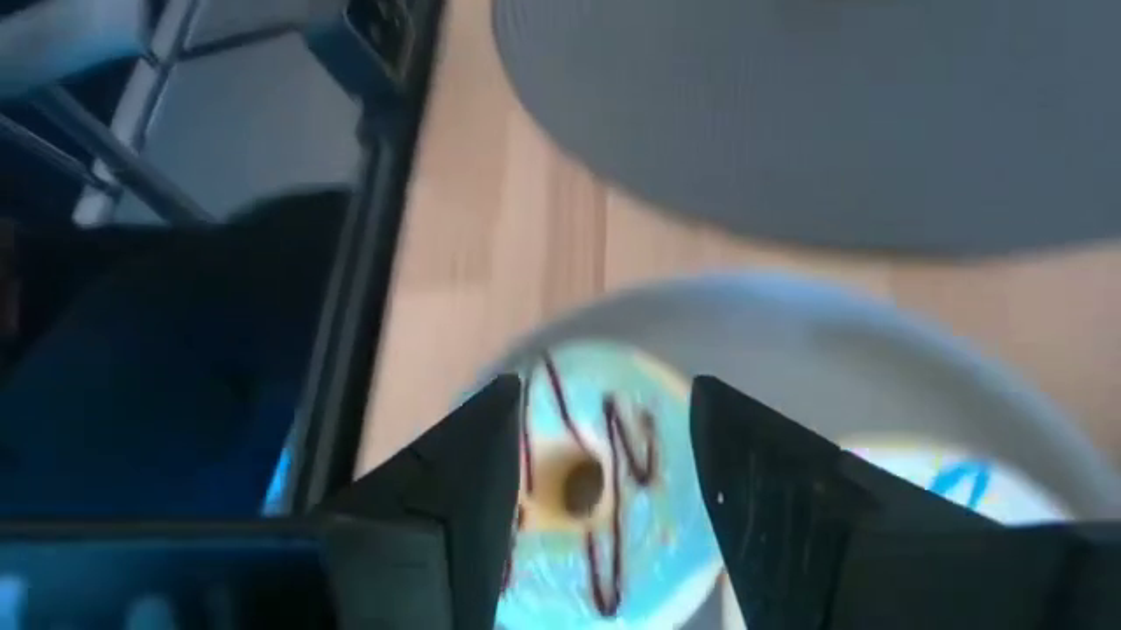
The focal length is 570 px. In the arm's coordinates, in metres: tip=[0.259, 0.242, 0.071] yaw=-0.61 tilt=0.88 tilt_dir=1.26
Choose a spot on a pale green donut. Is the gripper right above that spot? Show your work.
Pale green donut: pixel (578, 473)
Spot straight below the gripper: (655, 456)
Error right in the image ≈ -0.020 m
Error up in the image ≈ -0.003 m
Image right, in the arm's axes = (cos(yaw), sin(yaw)) = (cos(-0.61), sin(-0.61)) = (0.820, -0.573)
Image up, in the arm's axes = (-sin(yaw), cos(yaw)) = (0.573, 0.820)
Move = error right × image right + error up × image up = -0.020 × (0.820, -0.573) + (-0.003) × (0.573, 0.820) = (-0.018, 0.009) m
Goal = tip + move = (0.259, 0.242) + (-0.018, 0.009) = (0.241, 0.251) m
Distance to move = √((-0.018)² + 0.009²) = 0.02012 m
Lined up (within 0.02 m)? 0.02012 ≥ 0.02, so no
